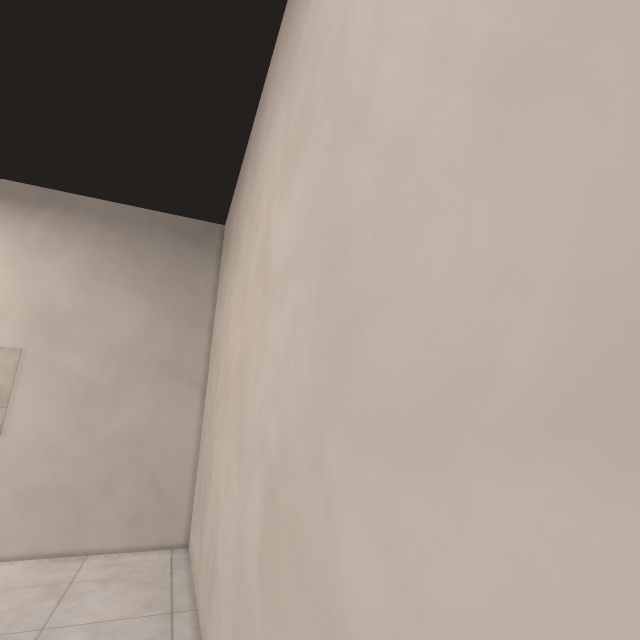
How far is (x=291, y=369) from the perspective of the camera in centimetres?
72.6

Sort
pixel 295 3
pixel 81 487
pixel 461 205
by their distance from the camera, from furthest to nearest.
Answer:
pixel 81 487 → pixel 295 3 → pixel 461 205

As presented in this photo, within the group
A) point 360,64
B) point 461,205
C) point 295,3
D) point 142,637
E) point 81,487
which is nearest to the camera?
point 461,205

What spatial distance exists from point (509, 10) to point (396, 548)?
457 millimetres

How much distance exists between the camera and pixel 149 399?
2.461 meters

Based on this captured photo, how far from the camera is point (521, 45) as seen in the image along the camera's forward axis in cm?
27.6

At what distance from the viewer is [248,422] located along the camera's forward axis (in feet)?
3.471

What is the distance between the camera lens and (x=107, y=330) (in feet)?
8.109

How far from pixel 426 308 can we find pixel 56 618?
1.973 meters

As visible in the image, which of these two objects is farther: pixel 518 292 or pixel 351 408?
pixel 351 408

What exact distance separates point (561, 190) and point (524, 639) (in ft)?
0.870

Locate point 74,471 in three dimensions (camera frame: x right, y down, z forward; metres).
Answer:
(-1.453, 0.897, 2.224)

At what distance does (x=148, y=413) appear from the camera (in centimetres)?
243.9

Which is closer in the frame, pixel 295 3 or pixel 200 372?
pixel 295 3

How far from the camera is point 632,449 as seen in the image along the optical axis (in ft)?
0.583

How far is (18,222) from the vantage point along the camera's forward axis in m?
2.440

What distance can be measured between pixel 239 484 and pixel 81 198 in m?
2.486

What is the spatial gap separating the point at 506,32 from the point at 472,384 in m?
0.274

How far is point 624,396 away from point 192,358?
265.8cm

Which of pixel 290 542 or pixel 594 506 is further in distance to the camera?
pixel 290 542

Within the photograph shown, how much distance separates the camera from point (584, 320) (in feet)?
0.679

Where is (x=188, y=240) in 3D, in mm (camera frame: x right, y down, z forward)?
(-986, -596, 2817)

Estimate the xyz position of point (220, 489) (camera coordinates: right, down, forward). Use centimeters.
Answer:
(-36.9, 62.9, 139.4)
